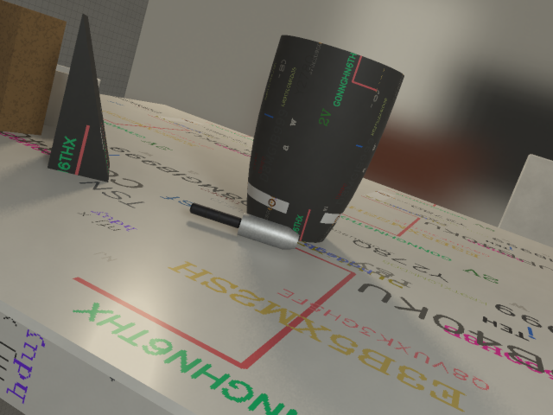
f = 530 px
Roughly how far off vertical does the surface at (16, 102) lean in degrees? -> 0
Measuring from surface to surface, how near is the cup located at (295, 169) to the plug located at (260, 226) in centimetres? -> 2
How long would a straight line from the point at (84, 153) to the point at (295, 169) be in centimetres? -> 13
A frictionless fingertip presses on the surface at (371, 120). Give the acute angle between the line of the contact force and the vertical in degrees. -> 88
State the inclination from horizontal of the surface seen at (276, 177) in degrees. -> 81
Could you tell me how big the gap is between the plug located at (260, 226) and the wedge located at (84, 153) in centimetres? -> 6
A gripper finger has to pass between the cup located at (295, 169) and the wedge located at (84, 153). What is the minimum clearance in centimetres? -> 9
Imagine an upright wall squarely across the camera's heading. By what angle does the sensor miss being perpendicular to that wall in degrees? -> 78
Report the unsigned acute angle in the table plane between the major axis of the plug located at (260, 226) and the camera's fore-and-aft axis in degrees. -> 89
